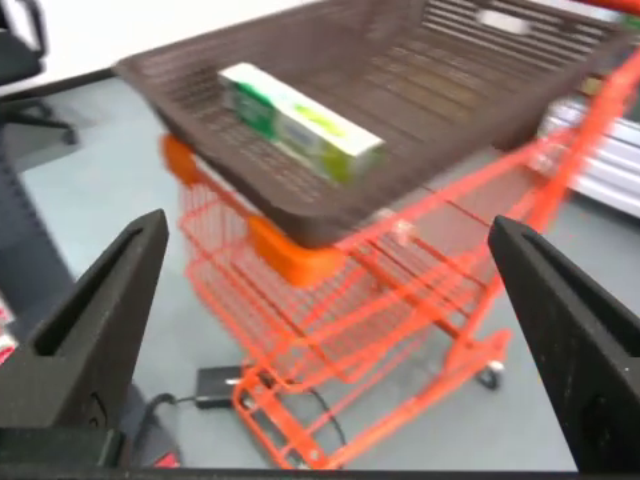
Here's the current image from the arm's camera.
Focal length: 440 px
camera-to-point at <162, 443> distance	0.911m
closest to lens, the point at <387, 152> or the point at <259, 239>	the point at <259, 239>
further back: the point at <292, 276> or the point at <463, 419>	the point at <463, 419>
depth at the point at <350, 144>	0.412m
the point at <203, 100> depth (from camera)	0.533m
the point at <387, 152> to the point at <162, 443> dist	0.803m
